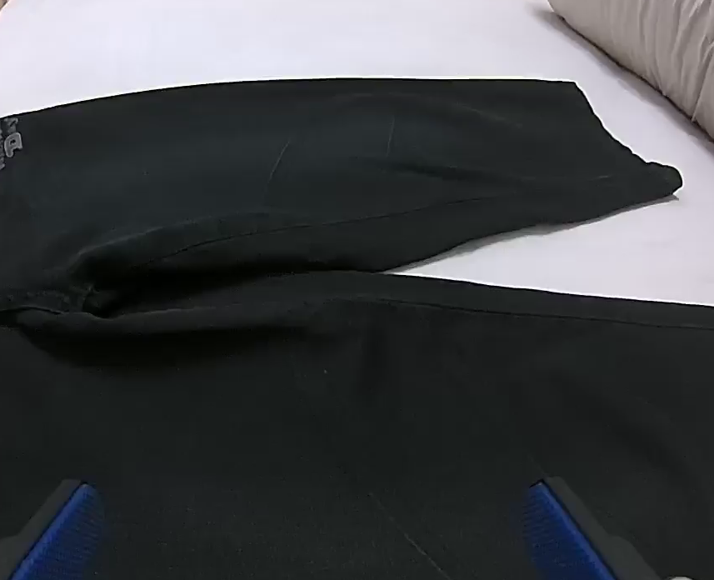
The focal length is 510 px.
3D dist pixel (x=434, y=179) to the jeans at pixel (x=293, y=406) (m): 0.18
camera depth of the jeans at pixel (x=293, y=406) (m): 0.19
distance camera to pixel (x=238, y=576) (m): 0.15
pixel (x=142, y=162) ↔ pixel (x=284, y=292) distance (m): 0.14
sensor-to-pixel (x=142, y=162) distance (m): 0.29
